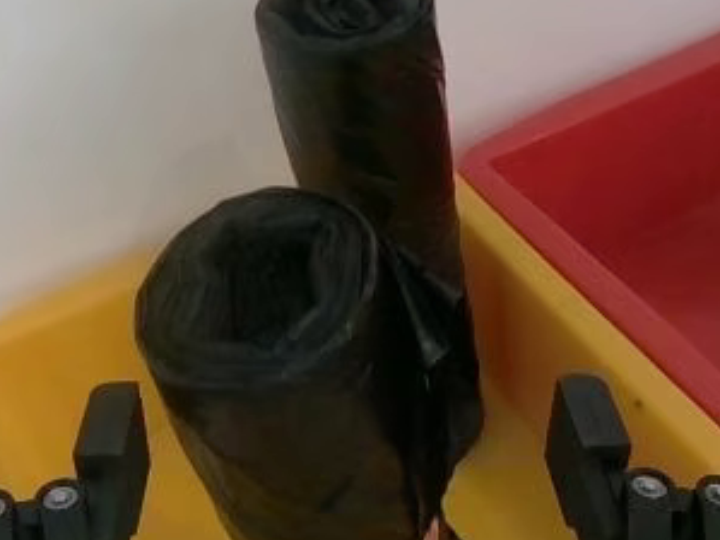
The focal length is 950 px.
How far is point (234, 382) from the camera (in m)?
0.140
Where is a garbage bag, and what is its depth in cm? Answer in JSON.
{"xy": [280, 331], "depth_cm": 14.8}
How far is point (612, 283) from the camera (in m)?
0.273
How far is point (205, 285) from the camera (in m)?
0.156
